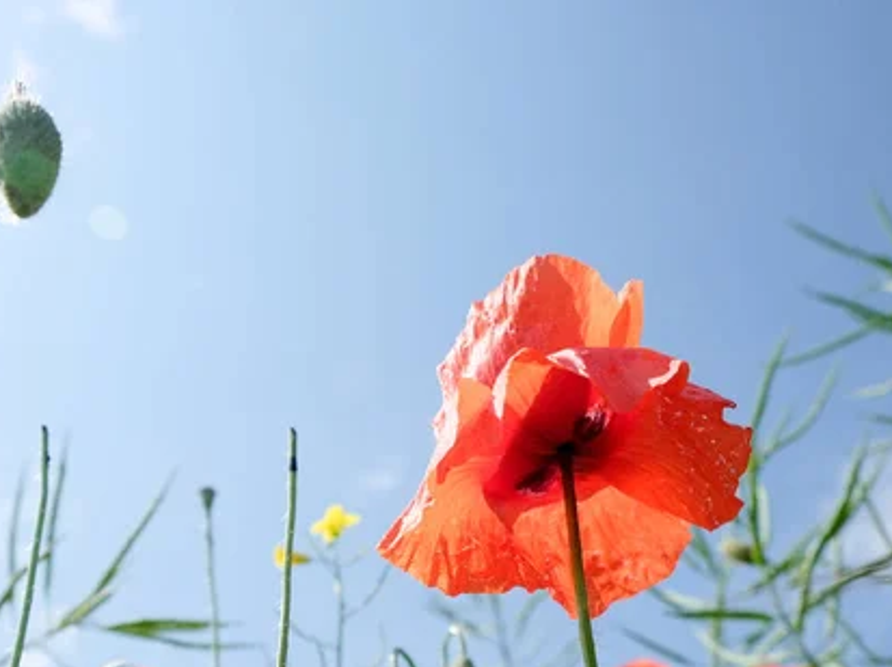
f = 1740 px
(1) please estimate depth for the red poppy flower at 549,413
Solution: 365 mm
(2) The poppy flower center at 564,450 and the poppy seed pod at 22,154: which of them is farther from the lens?
Solution: The poppy flower center
(3) Depth-wise, the point at 26,169 or the point at 698,430: which comes first?
Solution: The point at 26,169
(4) What's the range from the camera to the point at 633,573?
Solution: 371 mm
(5) How far from the point at 26,169 is the poppy flower center at 564,450?
Solution: 142 mm
(6) How far away from the viewer does the point at 601,307 sit?
Solution: 356 mm
(7) how far is it the poppy seed pod at 22,154 to the red poppy flower at 549,413
Solution: 140 mm
